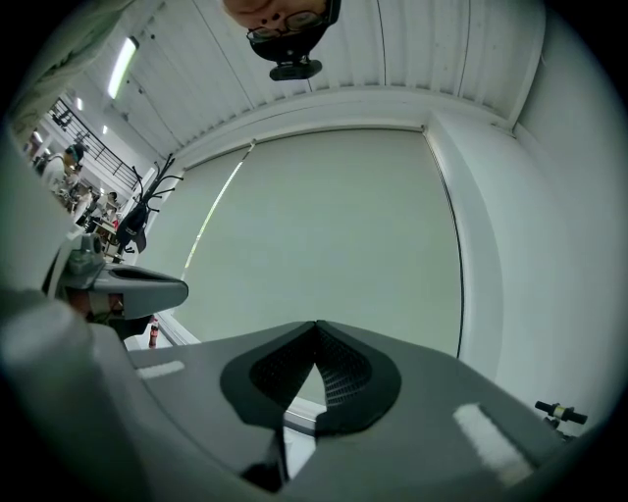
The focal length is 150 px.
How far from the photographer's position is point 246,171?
3.972ft

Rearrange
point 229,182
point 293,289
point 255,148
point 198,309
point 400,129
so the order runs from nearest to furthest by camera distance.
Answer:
point 293,289, point 198,309, point 400,129, point 229,182, point 255,148

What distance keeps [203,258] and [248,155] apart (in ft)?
3.79

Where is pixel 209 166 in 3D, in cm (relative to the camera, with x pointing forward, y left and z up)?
(159.8, 142.1, 112.9)

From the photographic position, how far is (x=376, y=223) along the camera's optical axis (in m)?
0.70

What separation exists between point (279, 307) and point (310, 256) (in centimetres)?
28.9

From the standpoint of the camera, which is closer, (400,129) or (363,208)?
(363,208)

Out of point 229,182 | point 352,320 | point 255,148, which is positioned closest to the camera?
point 352,320

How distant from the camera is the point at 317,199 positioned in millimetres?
850

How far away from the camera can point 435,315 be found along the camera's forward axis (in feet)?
1.56

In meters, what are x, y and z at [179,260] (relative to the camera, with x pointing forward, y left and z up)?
(1.011, 1.168, -0.095)

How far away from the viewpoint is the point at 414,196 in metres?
0.70

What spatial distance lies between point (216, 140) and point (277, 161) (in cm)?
127.9

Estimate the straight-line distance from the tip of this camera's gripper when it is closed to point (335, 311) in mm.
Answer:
541

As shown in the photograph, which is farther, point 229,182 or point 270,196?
point 229,182

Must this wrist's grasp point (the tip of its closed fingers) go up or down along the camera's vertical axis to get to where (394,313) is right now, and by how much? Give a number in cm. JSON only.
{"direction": "down", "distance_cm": 20.7}

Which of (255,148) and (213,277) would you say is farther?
(255,148)

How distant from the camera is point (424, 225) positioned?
627 mm

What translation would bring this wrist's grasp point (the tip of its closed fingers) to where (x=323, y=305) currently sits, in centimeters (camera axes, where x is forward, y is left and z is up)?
(51.1, -4.6, -19.1)

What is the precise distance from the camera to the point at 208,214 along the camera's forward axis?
3.662 feet

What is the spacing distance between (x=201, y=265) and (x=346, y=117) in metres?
1.68

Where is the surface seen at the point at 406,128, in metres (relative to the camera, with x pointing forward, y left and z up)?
(0.904, -0.768, 1.004)

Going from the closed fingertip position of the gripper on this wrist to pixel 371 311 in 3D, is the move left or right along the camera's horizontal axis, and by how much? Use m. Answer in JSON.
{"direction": "right", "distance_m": 0.241}

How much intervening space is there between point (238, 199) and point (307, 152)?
671mm

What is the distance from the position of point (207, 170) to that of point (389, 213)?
2.17 m

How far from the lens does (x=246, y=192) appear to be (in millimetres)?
1069

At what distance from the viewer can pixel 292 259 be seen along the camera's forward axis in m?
0.74
